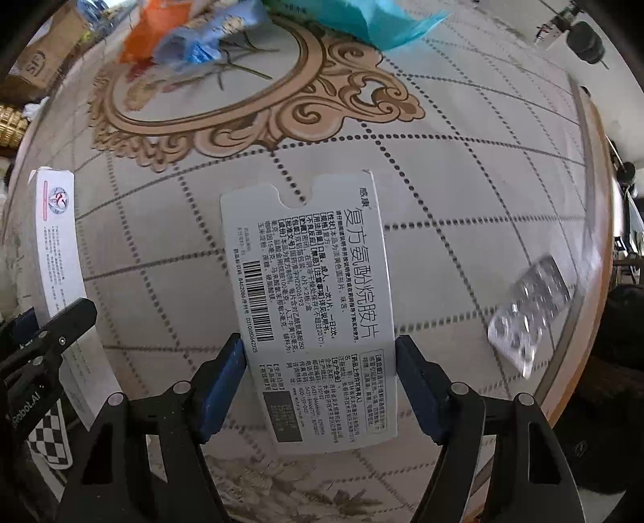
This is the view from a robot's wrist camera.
Depth reading at the point at (368,250)? 3.5 in
Depth reading at the point at (387,235)? 4.5 in
Depth reading at the point at (159,168)? 4.7 in
Depth reading at the point at (227,460)? 4.8 in
Depth reading at the point at (123,300)? 4.8 in
Depth reading at the point at (265,380)? 3.7 in
What's the depth of the point at (200,249) in this frame? 4.7 in
